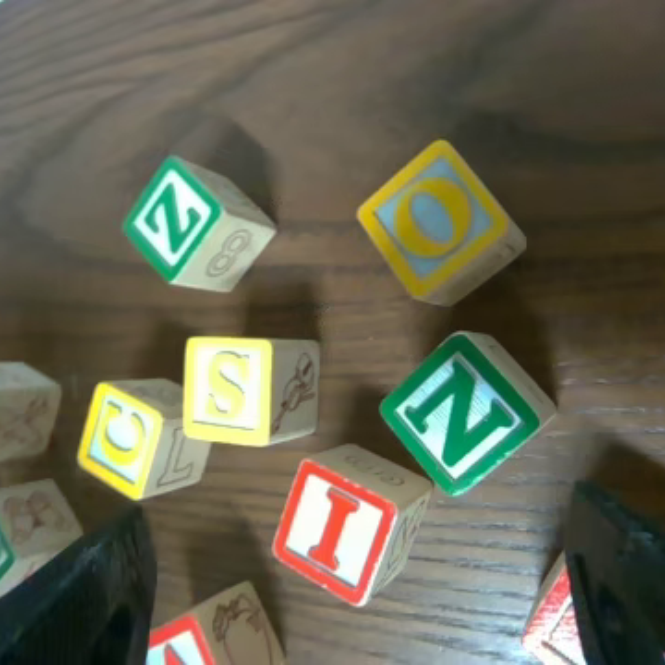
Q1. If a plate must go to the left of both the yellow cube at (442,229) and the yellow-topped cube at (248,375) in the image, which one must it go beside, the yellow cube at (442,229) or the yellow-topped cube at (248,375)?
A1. the yellow-topped cube

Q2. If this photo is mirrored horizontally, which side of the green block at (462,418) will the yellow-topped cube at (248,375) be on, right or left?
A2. right

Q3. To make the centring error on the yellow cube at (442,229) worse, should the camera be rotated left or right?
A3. left

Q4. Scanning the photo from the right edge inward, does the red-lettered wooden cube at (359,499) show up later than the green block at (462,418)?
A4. yes

